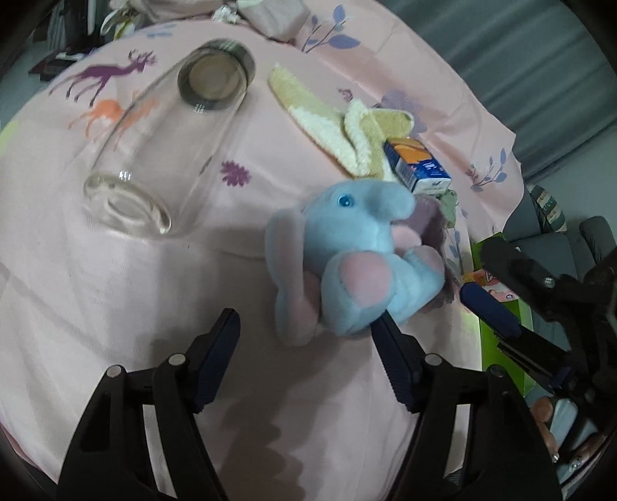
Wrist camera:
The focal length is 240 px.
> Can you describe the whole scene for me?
A table is covered with a pale pink cloth printed with animals, flowers and leafy sprigs, and a blue plush elephant with pink ears and feet lies near the middle. Around it are a clear glass container lying on its side, a yellow-and-white fuzzy cloth and a small blue and orange box. Black gripper fingers come in from the bottom, other dark equipment and part of a hand are at the right, and a grey curtain hangs in the background.
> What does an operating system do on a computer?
It manages the computer's hardware and lets other programs run.
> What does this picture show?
A black robotic gripper is reaching toward a light blue and pink plush elephant on a table covered with a pale pink patterned cloth.
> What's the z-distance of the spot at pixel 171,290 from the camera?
Approx. 11.1 centimetres
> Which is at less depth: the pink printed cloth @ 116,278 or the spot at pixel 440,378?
The spot at pixel 440,378
